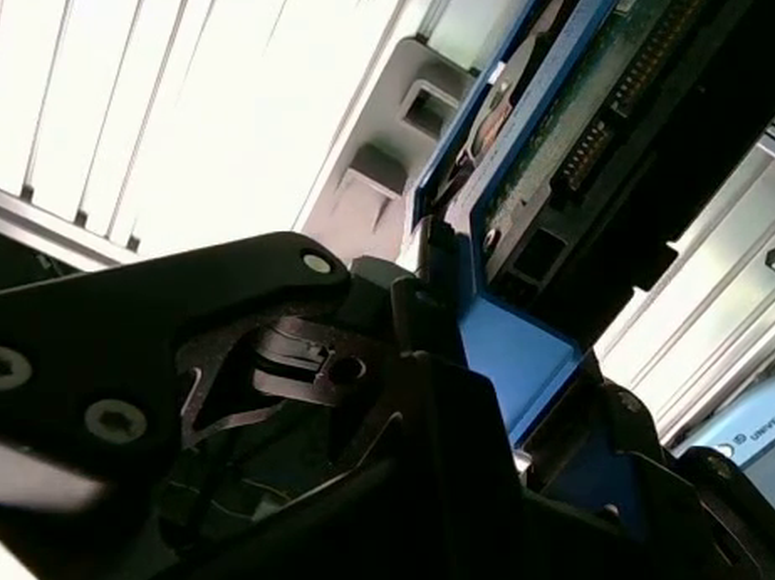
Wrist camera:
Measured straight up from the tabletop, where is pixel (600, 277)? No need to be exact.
Approximately 33cm.
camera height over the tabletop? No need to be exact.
Approximately 45cm.
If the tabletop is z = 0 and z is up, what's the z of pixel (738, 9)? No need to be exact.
Approximately 33cm.
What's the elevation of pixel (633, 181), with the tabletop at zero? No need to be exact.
Approximately 33cm.
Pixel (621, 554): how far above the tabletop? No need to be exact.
Approximately 39cm.
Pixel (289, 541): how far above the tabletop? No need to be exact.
Approximately 40cm.
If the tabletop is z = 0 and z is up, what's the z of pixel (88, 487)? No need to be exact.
Approximately 41cm.
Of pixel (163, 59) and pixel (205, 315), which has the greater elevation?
Pixel (205, 315).
